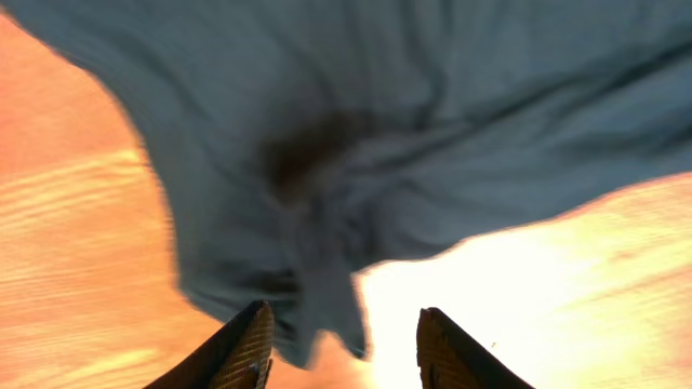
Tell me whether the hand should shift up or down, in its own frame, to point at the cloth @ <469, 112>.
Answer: Up
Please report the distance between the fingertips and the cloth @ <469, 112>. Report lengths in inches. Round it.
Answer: Approx. 7in
